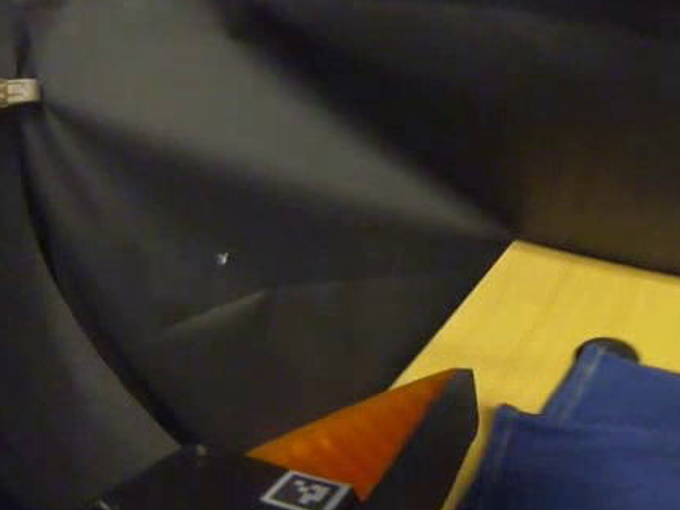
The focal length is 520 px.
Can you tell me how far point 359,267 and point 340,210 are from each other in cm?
7.6

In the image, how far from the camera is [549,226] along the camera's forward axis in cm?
45.8

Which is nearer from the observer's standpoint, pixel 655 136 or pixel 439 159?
pixel 655 136

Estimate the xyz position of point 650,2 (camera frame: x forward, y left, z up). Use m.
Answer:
(0.213, -0.163, 0.162)

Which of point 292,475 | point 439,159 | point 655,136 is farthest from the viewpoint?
point 439,159

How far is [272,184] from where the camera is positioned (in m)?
0.515

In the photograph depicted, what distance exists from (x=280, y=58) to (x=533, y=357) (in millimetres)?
363

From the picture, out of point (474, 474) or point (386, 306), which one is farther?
point (386, 306)

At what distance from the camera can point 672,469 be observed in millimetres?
270

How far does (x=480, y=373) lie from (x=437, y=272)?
0.179 metres

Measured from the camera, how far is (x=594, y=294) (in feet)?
1.445

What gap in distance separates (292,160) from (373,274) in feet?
0.529

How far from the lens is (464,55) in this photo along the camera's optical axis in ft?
1.086

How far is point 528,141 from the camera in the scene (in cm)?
36.9

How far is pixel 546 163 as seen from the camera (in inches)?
15.00

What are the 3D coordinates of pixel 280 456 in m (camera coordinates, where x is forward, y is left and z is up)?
(0.117, 0.020, -0.054)

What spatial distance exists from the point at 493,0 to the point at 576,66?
75 millimetres

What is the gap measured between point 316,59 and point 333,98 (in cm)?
4.6

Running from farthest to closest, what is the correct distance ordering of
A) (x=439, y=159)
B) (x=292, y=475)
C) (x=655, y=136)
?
1. (x=439, y=159)
2. (x=655, y=136)
3. (x=292, y=475)

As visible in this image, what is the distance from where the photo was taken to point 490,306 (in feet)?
1.502

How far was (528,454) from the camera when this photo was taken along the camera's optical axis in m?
0.315

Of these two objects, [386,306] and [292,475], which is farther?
[386,306]

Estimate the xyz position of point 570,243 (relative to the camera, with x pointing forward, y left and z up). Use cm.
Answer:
(46.7, -22.5, 0.9)
